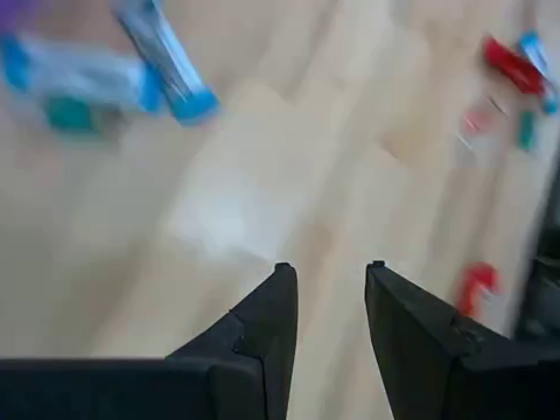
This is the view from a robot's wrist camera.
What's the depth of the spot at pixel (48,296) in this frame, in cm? ~25.4 cm
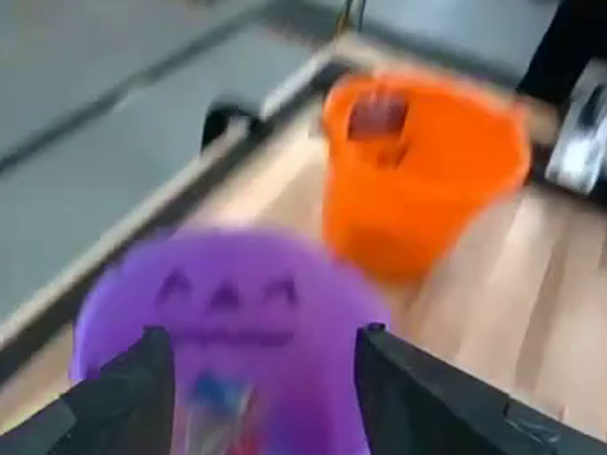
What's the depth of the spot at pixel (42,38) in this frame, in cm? ~236.1 cm
